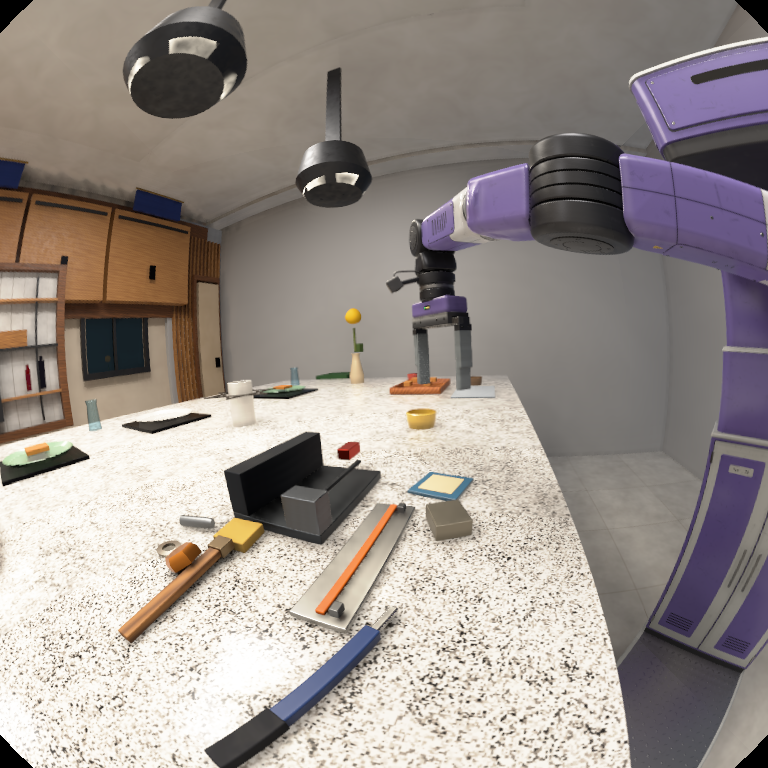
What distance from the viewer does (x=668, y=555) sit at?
1069 mm

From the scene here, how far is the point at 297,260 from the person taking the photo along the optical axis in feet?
11.73

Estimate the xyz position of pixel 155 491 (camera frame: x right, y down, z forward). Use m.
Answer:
(-0.519, 0.244, 0.551)

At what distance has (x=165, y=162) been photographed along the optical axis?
6.716 ft

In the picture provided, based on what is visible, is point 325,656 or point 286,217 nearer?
point 325,656

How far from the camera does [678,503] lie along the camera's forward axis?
149.1 centimetres

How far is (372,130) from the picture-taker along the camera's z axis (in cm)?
227.3

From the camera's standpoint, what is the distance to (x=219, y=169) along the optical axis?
2.50 meters

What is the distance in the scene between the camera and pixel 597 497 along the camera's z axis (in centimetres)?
193.2

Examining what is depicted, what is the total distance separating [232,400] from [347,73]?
7.853ft

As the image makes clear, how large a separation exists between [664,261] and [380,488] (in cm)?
364.4

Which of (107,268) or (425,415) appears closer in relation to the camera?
(425,415)

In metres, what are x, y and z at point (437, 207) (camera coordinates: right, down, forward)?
(0.571, -1.884, 2.951)

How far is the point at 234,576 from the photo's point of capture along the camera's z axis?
324 mm

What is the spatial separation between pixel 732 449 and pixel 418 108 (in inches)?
118.93

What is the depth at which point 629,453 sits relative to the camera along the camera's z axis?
2589 mm

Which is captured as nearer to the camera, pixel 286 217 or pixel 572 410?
pixel 572 410

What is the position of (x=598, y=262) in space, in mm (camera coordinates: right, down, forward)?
(2165, -1226, 2483)

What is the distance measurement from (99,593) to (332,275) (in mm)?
3578

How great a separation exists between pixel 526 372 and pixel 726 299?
251.6 centimetres

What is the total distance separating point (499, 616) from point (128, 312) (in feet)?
13.04

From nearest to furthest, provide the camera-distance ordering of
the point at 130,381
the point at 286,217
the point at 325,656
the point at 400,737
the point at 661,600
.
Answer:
the point at 400,737, the point at 325,656, the point at 661,600, the point at 130,381, the point at 286,217

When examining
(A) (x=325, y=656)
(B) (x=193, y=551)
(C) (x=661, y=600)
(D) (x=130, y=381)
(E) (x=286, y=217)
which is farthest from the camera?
(E) (x=286, y=217)
